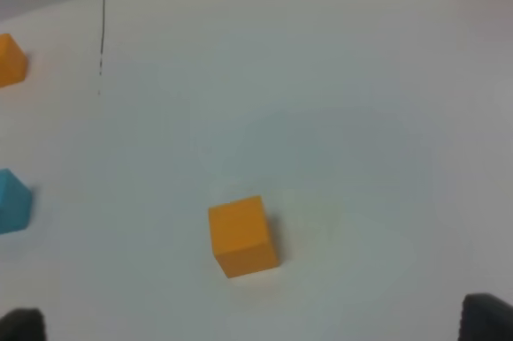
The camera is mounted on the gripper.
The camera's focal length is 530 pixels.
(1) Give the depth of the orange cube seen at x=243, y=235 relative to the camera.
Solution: 13 inches
